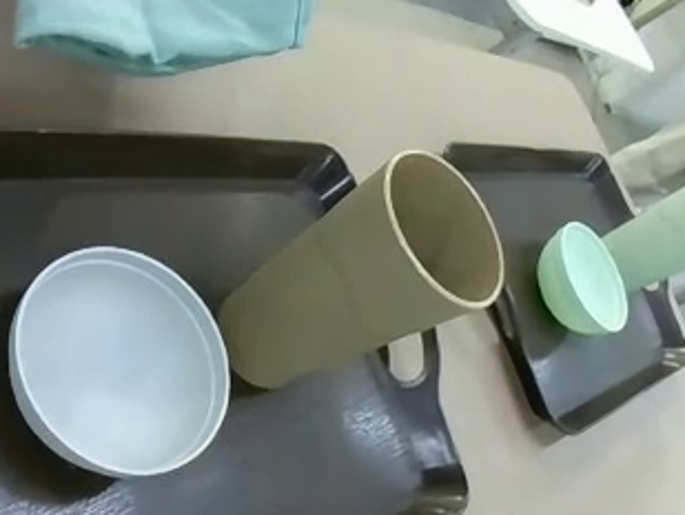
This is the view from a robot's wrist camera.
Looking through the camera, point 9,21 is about 49 cm away.
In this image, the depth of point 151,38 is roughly 39 cm.
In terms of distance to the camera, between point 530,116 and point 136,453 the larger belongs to point 530,116.
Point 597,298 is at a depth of 81 cm.
